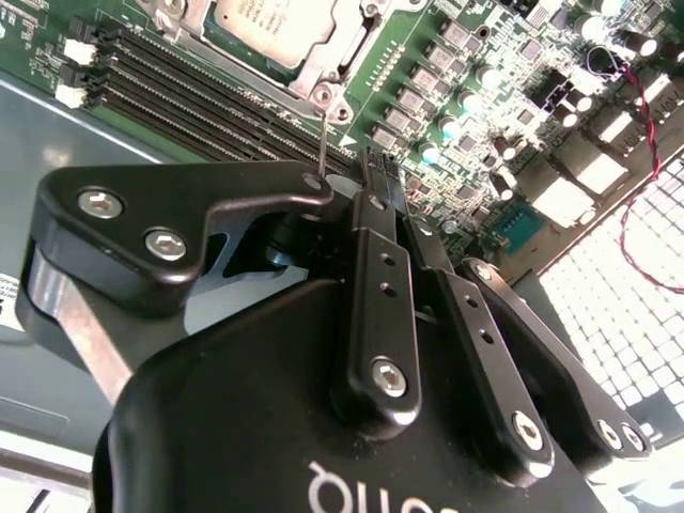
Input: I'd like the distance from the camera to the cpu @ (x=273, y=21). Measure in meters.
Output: 0.170
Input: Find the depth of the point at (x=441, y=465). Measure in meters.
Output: 0.068
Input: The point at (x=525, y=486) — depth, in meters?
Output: 0.071
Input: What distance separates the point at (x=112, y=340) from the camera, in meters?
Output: 0.068
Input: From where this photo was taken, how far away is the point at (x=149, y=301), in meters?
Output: 0.071
